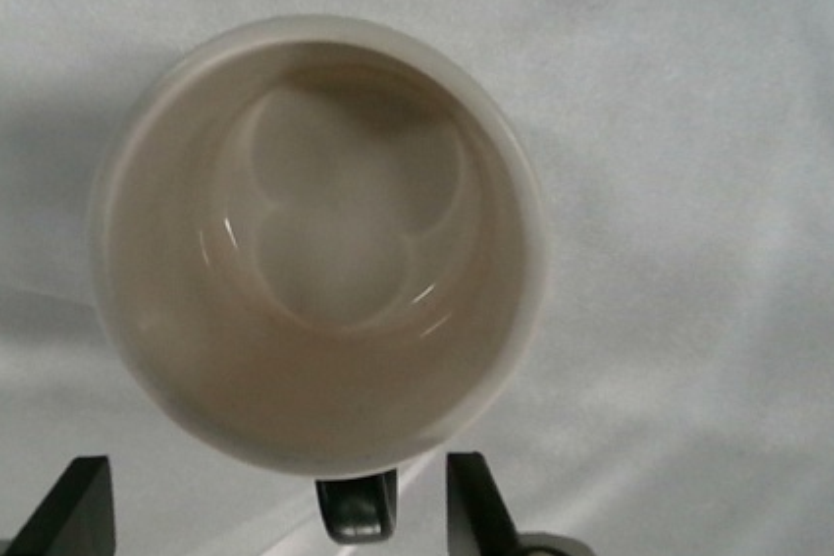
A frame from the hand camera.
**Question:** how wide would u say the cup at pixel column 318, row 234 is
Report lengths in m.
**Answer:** About 0.112 meters

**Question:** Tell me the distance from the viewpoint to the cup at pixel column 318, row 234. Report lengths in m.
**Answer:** About 0.223 meters

